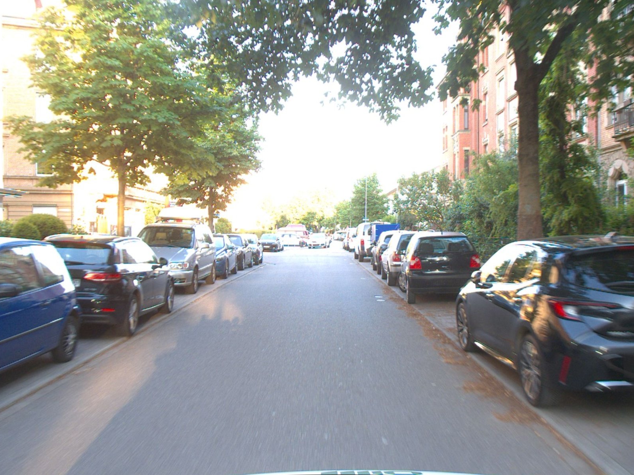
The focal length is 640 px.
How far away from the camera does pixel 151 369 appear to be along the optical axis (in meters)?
7.37

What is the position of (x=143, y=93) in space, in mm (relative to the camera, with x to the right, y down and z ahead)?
(-5245, -4146, 19471)

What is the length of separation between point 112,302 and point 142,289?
1.08 m

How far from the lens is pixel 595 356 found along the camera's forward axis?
16.4ft

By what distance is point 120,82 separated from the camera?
15.2 metres

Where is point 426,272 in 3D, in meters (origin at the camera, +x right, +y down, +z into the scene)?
(2.30, 0.69, 13.35)

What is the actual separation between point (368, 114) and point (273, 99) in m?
2.23

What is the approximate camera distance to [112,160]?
1896 centimetres

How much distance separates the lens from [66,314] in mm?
7597

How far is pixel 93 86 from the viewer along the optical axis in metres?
15.5

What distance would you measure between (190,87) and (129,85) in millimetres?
1493

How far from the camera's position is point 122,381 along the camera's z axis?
6.87 m

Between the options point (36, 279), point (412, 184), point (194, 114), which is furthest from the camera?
point (412, 184)

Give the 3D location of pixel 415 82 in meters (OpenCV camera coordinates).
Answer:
(1.99, -2.97, 12.79)

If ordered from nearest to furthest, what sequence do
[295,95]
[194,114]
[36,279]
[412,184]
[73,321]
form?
[36,279] < [73,321] < [295,95] < [194,114] < [412,184]

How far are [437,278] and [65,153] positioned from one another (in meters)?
10.5

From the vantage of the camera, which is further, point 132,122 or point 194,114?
point 194,114

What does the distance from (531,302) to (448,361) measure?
8.65ft

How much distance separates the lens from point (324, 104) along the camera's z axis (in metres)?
12.6

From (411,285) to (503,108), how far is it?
30138 millimetres

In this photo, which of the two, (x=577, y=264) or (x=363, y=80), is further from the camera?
(x=363, y=80)

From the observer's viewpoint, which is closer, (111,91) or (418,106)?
(418,106)

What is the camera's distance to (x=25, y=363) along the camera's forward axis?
261 inches
